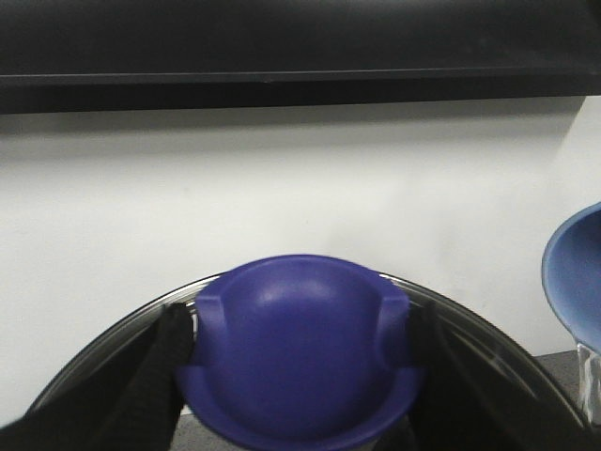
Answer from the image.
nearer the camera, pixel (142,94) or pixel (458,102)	Pixel (142,94).
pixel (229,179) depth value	38.7 cm.
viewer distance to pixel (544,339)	52.9 cm.
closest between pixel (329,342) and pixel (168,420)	Pixel (168,420).
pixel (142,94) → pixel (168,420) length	23.5 cm.
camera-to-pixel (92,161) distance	35.8 cm.
